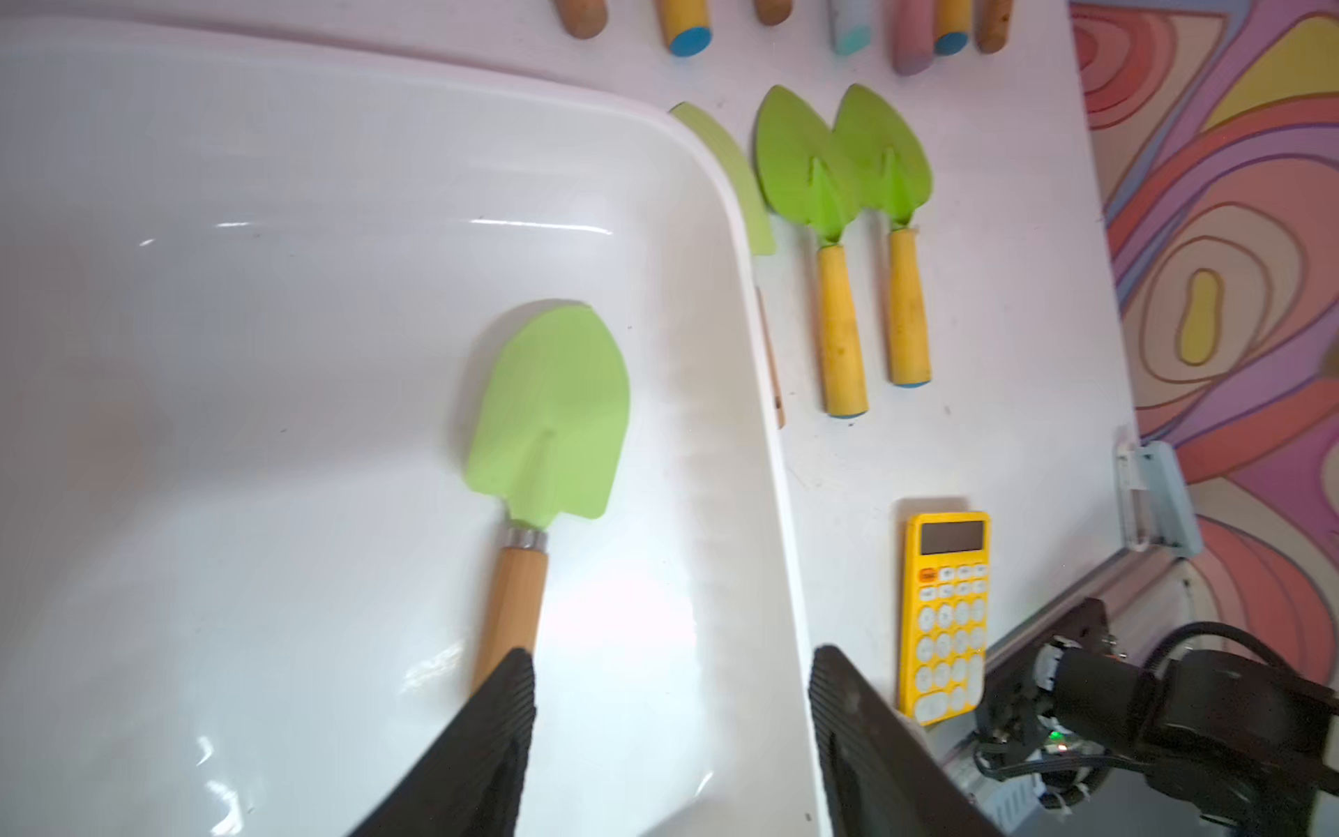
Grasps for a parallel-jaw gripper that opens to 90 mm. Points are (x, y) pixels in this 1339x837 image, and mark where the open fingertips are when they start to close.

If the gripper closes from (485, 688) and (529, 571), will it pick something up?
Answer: No

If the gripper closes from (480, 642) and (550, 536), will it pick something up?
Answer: No

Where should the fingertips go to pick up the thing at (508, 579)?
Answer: [[462, 594], [561, 602]]

